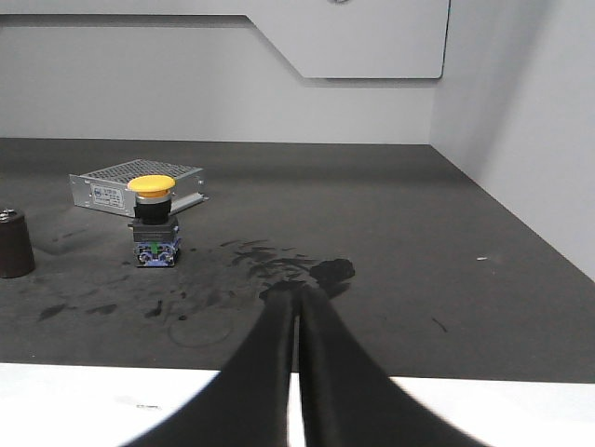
### The spot at [429, 225] is how far from the spot at [50, 85]?
Options: 2.665 m | 1.486 m | 0.829 m
0.829 m

### Find the depth of the spot at [589, 15].
Options: 0.408 m | 0.190 m
0.408 m

### Distance of the spot at [154, 91] from the lens?
Options: 0.935 m | 0.654 m
0.935 m

### hey which is further back, the spot at [183, 94] or the spot at [464, 239]
Options: the spot at [464, 239] | the spot at [183, 94]
the spot at [183, 94]

### Quick check: how far is the spot at [183, 94] from the spot at [589, 15]?
Options: 0.725 m | 0.494 m | 1.064 m | 1.561 m
0.725 m

### Tell me how far it is between the spot at [464, 239] and the spot at [154, 91].
Options: 0.712 m | 0.472 m
0.712 m

### depth from camera for the spot at [429, 225]
Options: 0.513 m | 0.319 m
0.513 m

### From the camera, how far is the spot at [50, 85]?
Options: 0.446 m | 0.939 m | 0.101 m | 0.212 m
0.939 m

